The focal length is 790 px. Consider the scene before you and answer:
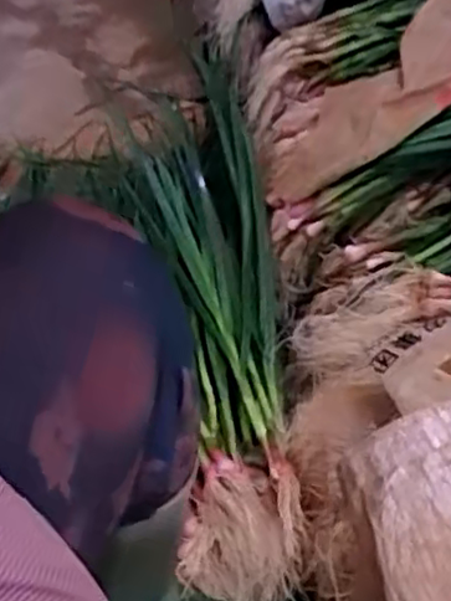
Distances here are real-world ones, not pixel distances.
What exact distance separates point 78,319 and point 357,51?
1.867ft

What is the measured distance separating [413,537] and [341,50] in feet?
1.880

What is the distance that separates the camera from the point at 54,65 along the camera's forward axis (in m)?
1.300

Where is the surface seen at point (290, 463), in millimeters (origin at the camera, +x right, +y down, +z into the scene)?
(53, 135, 634)

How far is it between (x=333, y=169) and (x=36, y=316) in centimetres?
43.0

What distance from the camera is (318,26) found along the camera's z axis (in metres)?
0.866

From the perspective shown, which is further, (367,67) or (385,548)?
(367,67)

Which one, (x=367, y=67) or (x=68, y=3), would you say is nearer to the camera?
(x=367, y=67)

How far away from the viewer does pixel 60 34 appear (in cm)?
144.7

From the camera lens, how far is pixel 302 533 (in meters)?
0.592

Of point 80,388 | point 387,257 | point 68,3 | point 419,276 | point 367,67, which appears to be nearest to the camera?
point 80,388

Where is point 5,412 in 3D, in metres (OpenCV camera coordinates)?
(-0.102, 0.053, 0.365)

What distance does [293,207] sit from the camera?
0.761 m

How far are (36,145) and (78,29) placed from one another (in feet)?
1.246

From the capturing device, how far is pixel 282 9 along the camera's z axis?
0.896 metres

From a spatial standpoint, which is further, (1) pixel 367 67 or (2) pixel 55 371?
(1) pixel 367 67

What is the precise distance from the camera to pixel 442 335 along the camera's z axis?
0.560 metres

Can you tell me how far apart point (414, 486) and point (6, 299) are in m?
0.224

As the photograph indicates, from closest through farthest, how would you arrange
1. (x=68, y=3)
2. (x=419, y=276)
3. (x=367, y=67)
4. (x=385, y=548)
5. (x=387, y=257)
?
1. (x=385, y=548)
2. (x=419, y=276)
3. (x=387, y=257)
4. (x=367, y=67)
5. (x=68, y=3)

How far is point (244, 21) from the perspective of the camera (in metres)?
0.923

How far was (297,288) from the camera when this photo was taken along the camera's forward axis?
794mm

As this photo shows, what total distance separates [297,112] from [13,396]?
55.5 centimetres

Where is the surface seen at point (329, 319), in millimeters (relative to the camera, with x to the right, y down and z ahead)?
(97, 20, 737)
